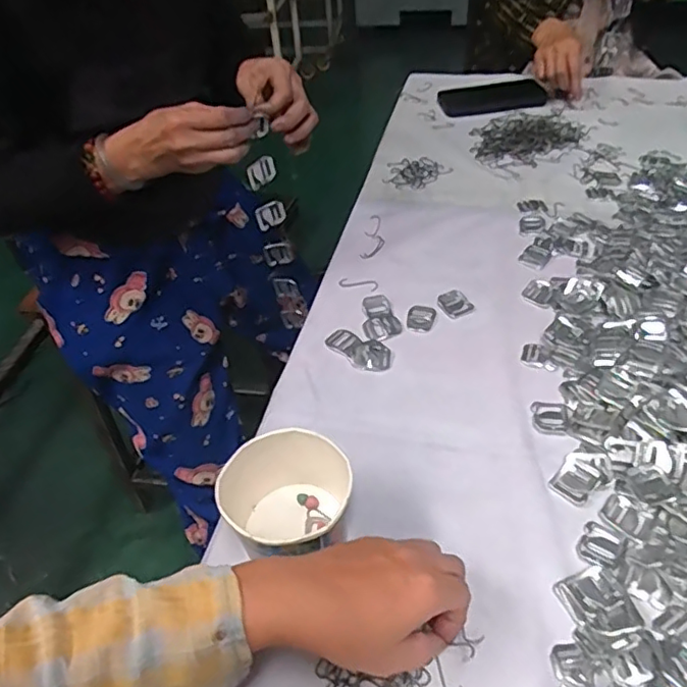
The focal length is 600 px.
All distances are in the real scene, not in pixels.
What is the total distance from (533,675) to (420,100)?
892 mm

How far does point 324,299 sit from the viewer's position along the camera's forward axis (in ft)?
2.180

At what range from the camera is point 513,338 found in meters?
0.604

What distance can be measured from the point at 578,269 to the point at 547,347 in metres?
0.137

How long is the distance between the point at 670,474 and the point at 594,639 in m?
0.145

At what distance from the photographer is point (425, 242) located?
2.394 ft

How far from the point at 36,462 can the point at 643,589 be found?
1.507 meters

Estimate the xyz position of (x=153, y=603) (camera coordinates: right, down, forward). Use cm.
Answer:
(-10.3, 14.1, 32.4)

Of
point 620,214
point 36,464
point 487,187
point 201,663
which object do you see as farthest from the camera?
point 36,464

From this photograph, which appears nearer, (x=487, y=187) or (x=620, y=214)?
(x=620, y=214)

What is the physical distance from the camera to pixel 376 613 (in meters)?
0.340

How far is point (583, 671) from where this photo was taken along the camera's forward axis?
0.383 metres

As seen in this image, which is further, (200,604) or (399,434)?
(399,434)

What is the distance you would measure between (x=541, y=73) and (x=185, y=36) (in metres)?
0.568

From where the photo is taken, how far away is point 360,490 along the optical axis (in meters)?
0.486

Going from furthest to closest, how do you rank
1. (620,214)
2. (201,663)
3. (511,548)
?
(620,214), (511,548), (201,663)

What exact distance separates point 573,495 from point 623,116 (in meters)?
0.714

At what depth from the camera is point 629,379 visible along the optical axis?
0.524 metres

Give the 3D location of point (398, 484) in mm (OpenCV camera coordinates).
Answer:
(45, 117, 493)

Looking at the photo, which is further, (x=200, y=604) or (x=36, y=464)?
(x=36, y=464)

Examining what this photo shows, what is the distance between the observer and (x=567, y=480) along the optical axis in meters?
0.481

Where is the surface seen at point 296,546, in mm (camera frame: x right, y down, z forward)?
(-31, 132, 387)

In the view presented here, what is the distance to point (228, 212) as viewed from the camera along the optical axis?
849 millimetres
